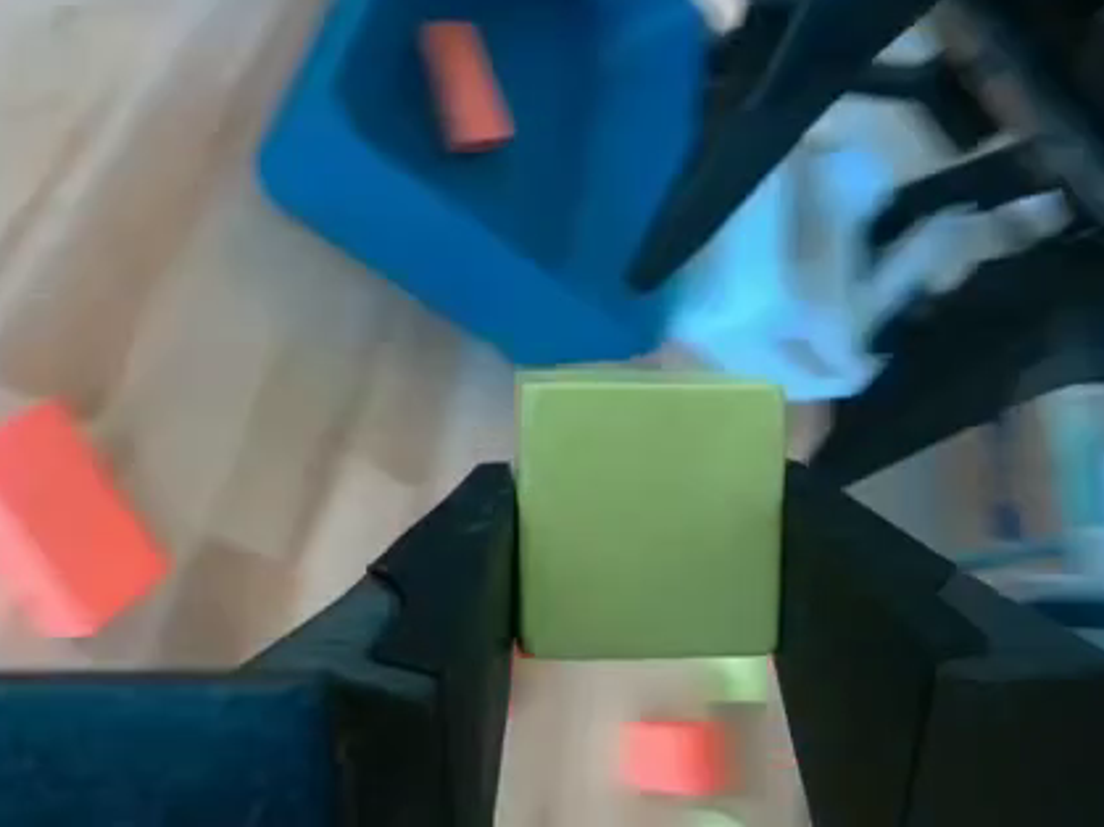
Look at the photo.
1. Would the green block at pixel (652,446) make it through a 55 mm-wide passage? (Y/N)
Y
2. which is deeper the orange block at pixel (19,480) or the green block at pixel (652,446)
the orange block
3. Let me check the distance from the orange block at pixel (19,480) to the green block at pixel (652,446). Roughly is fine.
around 0.20 m
